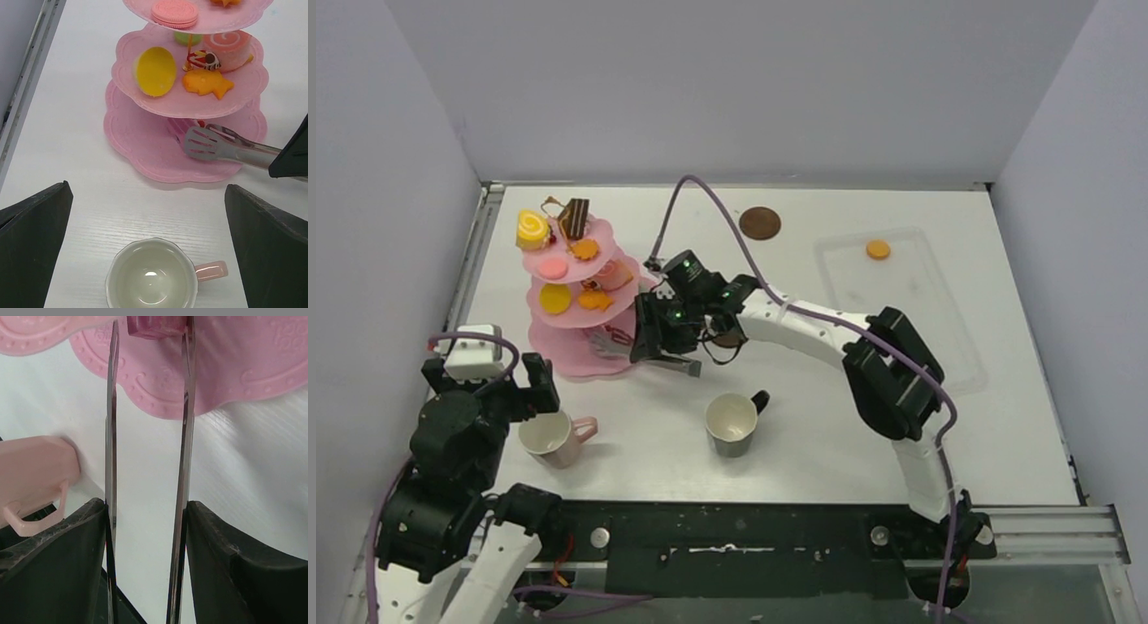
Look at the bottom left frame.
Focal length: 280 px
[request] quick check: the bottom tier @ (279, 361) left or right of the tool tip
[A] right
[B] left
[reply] A
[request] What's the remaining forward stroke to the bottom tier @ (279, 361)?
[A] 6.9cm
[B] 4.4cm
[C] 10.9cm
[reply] A
